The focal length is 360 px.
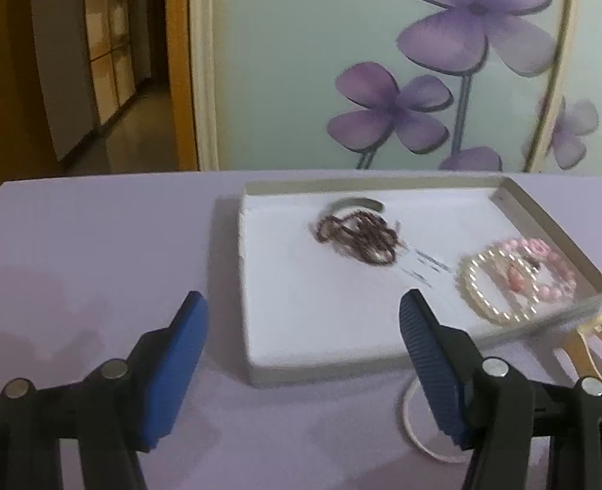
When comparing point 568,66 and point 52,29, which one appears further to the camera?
point 52,29

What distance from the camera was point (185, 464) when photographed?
0.161 m

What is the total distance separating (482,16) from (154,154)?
209.3 centimetres

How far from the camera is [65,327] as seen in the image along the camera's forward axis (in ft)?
0.714

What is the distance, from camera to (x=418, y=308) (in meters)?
0.104

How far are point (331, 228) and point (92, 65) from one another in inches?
100.69

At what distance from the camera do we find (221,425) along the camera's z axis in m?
0.181

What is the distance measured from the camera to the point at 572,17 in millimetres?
537

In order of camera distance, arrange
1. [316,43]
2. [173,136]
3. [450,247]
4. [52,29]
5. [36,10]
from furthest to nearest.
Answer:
[173,136], [52,29], [36,10], [316,43], [450,247]

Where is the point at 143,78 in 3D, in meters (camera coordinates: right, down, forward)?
(-1.572, -1.600, 3.034)

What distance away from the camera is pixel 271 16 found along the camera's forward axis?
55.6 cm

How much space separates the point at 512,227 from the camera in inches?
13.02

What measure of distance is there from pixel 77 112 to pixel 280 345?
236.4 centimetres

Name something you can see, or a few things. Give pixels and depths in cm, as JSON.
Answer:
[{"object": "tabletop", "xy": [72, 249], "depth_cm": 28.1}]

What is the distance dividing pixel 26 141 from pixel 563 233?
181.5cm

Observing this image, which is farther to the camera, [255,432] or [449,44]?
[449,44]

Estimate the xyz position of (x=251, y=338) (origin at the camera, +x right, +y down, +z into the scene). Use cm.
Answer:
(-3.2, 6.1, 22.6)

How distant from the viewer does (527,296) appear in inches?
9.88
